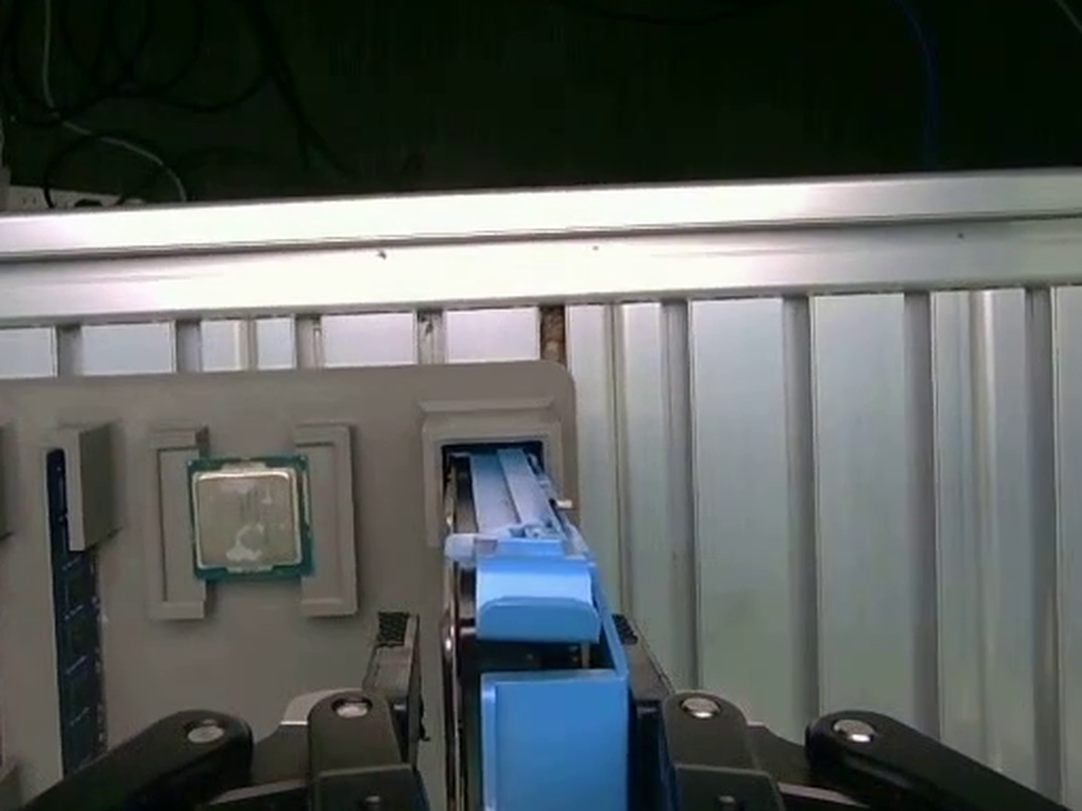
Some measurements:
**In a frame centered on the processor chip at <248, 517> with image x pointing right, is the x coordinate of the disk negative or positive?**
Positive.

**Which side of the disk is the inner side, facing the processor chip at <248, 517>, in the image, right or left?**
Left.

